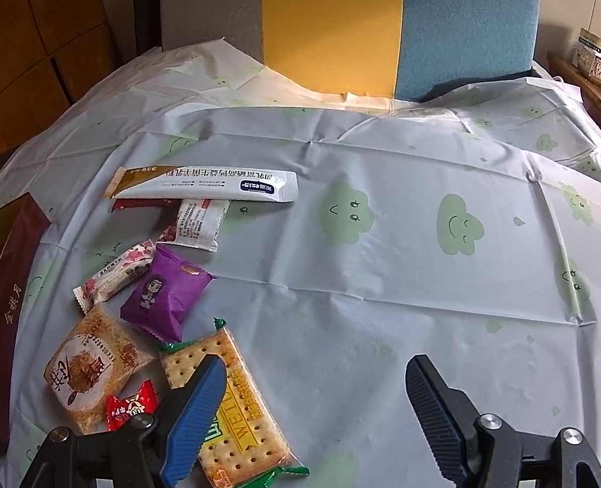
At which pixel can you see a purple pouch, and how far away, in cm? (Use 'missing' if it's out of view.)
=> column 166, row 295, 18.5 cm
Along the viewing direction, how far away is the surface at column 410, row 424? Give it in cm. Leave out the unit.
=> 15.1
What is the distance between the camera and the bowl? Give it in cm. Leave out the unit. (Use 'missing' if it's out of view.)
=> missing
Point to a rice-cracker packet, then give the depth in cm. (Use 'missing' if it's out of view.)
=> column 93, row 370, 15.7 cm
Give the pixel coordinates of a long white sachet. (Use 'missing' if it's out of view.)
=> column 205, row 185
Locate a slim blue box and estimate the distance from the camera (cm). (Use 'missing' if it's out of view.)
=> missing
Tell me if the pink bar @ column 116, row 272 is nearer to the camera than 9 cm. Return a boolean. (Use 'missing' if it's out of view.)
=> False
